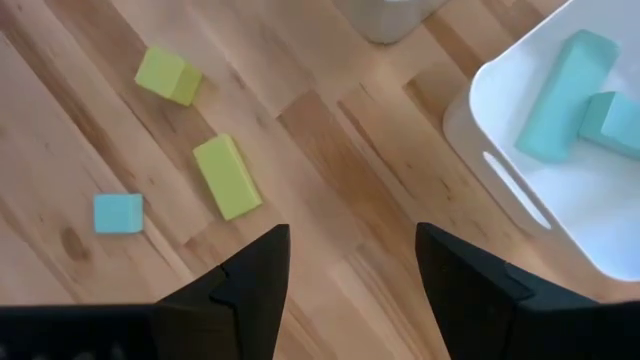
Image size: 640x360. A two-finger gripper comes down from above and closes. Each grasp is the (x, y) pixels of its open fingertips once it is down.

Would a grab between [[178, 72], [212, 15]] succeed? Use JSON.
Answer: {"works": false, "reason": "finger_hits_object"}

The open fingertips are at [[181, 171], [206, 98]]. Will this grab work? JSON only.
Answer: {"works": false, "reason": "slips"}

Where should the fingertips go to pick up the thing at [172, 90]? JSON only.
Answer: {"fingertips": [[158, 108], [194, 53]]}

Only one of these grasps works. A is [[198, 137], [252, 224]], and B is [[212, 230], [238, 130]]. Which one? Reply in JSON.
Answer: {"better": "A", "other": "slips"}

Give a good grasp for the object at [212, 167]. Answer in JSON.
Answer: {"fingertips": [[202, 191], [261, 162]]}

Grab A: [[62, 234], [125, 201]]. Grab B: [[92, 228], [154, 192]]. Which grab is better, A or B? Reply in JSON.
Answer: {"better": "B", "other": "finger_hits_object"}

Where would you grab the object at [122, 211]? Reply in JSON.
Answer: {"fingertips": [[92, 211], [156, 212]]}

